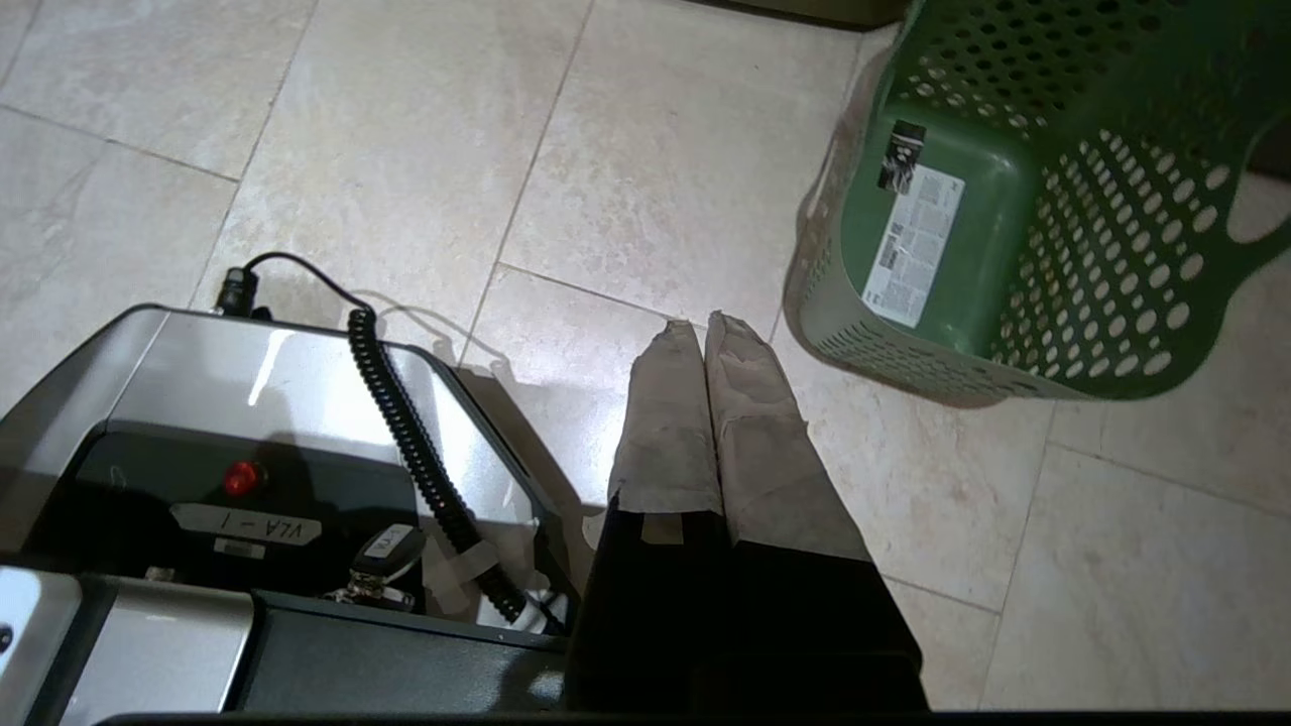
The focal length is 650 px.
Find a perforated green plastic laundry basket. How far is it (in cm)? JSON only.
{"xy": [1060, 201], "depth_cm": 70.9}
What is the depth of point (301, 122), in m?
0.812
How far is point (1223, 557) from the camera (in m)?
0.724
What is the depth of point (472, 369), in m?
0.768
